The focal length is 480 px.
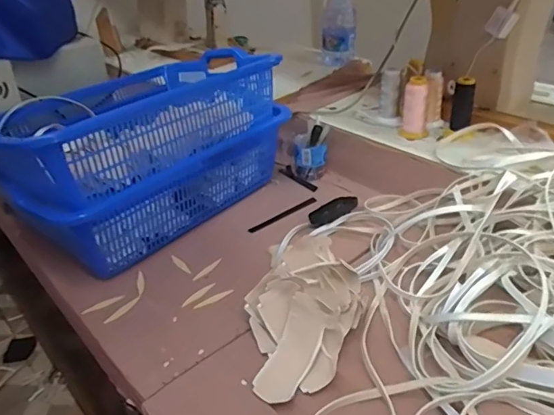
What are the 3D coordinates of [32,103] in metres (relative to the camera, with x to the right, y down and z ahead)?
(-0.491, -0.210, 0.965)

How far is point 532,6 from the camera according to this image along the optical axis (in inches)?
36.66

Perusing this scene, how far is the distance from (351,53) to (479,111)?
0.56 metres

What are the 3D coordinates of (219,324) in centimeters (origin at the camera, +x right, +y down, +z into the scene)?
(-8.6, 17.5, 72.2)

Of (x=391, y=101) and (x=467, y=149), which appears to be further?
(x=391, y=101)

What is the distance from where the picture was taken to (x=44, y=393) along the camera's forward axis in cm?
144.2

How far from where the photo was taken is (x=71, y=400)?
1424 millimetres

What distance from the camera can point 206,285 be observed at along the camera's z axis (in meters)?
0.80

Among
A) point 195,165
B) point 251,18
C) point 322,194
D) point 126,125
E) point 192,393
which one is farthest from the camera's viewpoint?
point 251,18

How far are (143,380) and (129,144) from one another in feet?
1.18

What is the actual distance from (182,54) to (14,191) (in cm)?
102.6

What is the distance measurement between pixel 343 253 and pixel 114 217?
0.39 m

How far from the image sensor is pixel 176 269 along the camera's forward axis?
84.6cm

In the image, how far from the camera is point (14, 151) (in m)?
0.68

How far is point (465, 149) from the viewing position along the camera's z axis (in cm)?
91.9

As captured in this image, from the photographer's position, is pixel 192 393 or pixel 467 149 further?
pixel 467 149

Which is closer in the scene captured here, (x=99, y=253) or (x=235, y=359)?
(x=235, y=359)

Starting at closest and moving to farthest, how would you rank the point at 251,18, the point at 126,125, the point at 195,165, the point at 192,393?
the point at 192,393
the point at 126,125
the point at 195,165
the point at 251,18

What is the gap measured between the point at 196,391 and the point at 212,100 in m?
0.49

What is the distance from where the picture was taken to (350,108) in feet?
3.72

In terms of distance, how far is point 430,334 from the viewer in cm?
63.1

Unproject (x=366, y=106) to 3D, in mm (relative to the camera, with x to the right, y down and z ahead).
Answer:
(209, -235, 1131)

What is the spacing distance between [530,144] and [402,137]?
0.768ft
